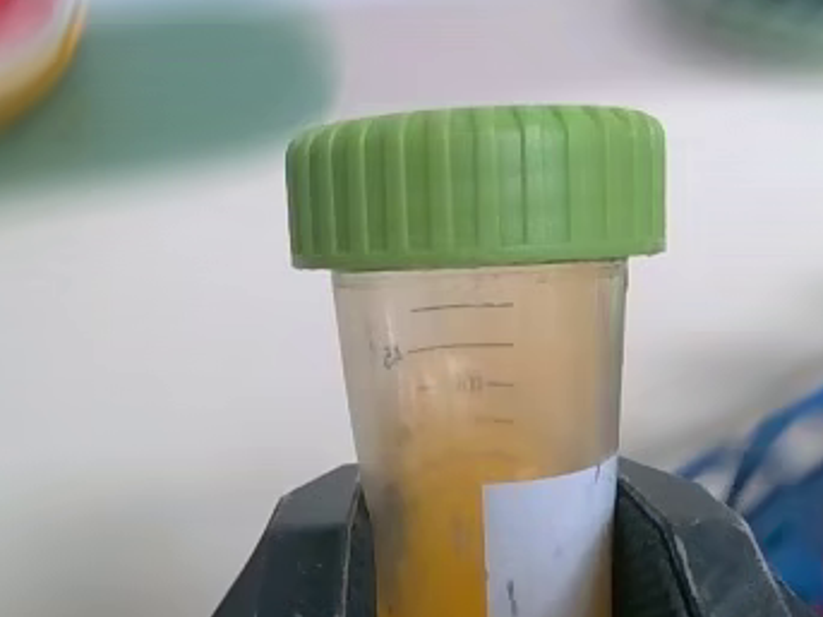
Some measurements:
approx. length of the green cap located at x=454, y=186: 32mm
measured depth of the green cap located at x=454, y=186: 73mm
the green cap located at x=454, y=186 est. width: 12mm
